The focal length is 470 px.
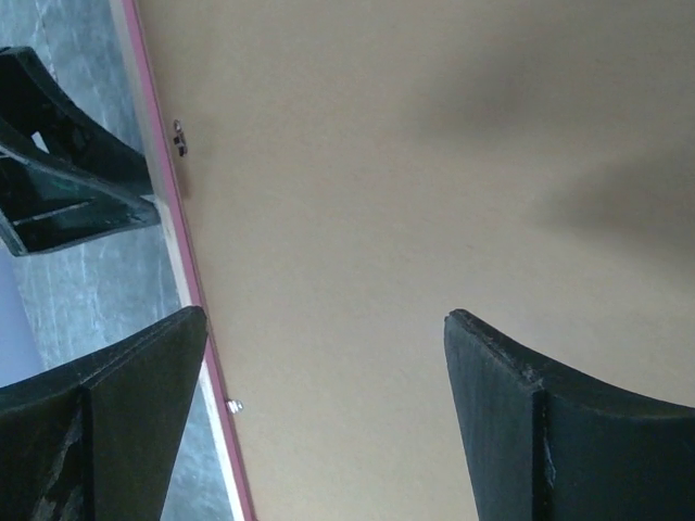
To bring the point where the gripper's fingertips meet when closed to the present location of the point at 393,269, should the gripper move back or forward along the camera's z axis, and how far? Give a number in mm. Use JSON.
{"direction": "forward", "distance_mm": 88}

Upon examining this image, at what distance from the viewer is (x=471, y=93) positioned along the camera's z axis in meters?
0.189

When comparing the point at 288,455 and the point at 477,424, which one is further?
the point at 288,455

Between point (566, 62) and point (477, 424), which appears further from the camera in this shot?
point (566, 62)

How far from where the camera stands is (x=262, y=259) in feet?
0.972

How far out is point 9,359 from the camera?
64.3 cm

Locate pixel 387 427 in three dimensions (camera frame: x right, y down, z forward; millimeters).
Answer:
(22, 95, 270)

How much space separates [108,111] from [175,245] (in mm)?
126

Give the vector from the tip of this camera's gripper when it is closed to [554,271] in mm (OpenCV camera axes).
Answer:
(90, -13, 39)

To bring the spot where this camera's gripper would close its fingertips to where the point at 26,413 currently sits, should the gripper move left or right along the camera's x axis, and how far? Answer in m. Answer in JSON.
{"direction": "left", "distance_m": 0.039}

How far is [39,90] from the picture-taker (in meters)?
0.286

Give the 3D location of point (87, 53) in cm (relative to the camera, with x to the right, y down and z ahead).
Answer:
(-20.1, -15.9, 35.7)

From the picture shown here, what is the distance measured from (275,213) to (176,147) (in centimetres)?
9.7

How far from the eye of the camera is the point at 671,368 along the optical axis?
0.172m

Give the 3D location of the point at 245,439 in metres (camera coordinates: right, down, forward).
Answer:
(-0.080, 0.140, 0.369)

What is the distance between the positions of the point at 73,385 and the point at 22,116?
0.917 feet

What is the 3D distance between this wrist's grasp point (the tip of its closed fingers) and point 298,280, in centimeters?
13.5

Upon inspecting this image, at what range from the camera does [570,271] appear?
0.606 ft

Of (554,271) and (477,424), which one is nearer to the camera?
(477,424)

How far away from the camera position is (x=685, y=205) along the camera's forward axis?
0.512 ft

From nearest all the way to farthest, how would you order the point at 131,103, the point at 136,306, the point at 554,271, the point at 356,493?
1. the point at 554,271
2. the point at 356,493
3. the point at 131,103
4. the point at 136,306

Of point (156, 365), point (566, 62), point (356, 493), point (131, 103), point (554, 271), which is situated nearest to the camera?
point (156, 365)

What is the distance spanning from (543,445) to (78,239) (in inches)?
11.47

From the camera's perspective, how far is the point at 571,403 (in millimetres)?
72

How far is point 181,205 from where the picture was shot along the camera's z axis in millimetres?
332

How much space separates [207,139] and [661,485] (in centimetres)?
29.2

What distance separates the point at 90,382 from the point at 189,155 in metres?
0.255
